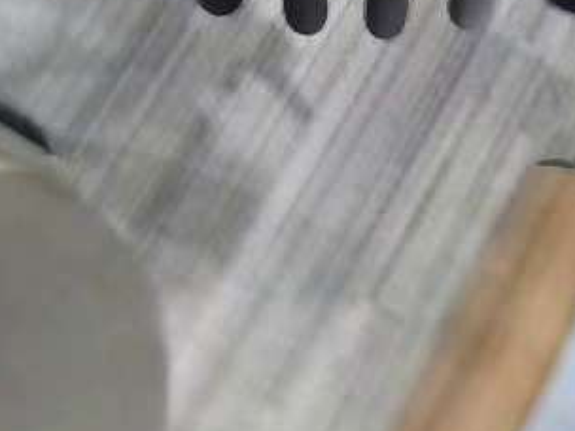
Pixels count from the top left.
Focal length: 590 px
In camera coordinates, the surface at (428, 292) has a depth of 647 mm.
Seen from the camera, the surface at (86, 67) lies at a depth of 545 mm.
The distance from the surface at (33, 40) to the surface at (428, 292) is 459 mm.
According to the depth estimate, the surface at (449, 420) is 644 mm from the camera.
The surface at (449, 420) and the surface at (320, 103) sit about 367 mm from each other.
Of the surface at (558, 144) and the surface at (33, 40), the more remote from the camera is the surface at (558, 144).
